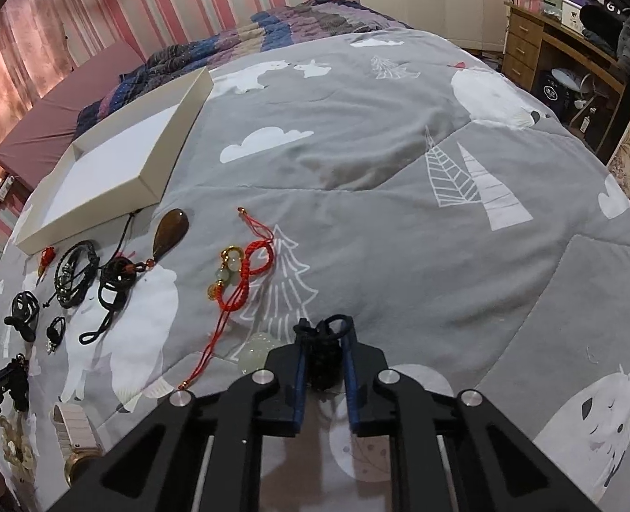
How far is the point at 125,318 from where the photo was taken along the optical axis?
0.153m

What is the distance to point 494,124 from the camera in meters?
0.179

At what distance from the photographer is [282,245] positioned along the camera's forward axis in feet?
0.515

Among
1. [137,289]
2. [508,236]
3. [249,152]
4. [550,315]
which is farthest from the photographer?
[249,152]

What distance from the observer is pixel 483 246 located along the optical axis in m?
0.132

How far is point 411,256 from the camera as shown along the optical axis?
0.454ft

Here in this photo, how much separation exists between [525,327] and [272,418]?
127mm

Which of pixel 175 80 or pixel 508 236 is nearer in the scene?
pixel 508 236

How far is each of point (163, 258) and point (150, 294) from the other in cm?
2.8

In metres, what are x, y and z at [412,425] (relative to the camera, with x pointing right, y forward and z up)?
(0.023, 0.053, -0.041)

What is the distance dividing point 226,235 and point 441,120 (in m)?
0.190

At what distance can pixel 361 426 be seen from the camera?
0.201 ft

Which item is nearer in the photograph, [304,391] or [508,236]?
[304,391]

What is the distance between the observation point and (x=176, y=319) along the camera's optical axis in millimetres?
146

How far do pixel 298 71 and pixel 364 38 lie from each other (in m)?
0.157

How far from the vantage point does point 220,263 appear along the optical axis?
15.9 centimetres

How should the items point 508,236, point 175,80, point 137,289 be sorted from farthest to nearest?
point 175,80
point 137,289
point 508,236

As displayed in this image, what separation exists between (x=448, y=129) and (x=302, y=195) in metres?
0.131

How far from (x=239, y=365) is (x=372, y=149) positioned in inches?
6.42

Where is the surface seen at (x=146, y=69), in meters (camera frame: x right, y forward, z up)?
(-1.185, 1.278, 1.283)

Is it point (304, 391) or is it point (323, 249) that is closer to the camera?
point (304, 391)

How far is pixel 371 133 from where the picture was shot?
0.629 feet

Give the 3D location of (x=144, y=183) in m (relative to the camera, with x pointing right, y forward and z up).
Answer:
(-0.137, 0.183, 0.058)
